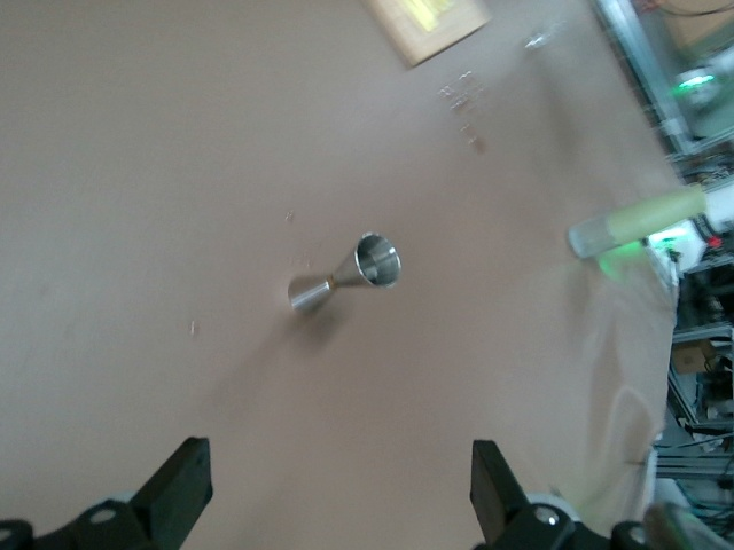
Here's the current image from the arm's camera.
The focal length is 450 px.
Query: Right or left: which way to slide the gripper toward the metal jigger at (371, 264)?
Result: Right
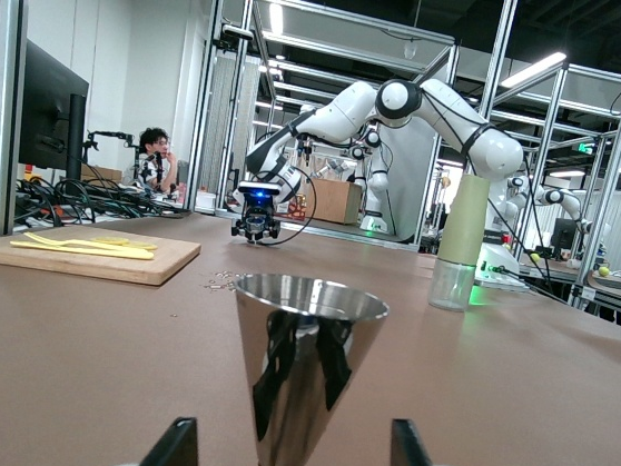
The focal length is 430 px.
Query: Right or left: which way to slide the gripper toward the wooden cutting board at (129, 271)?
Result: Left
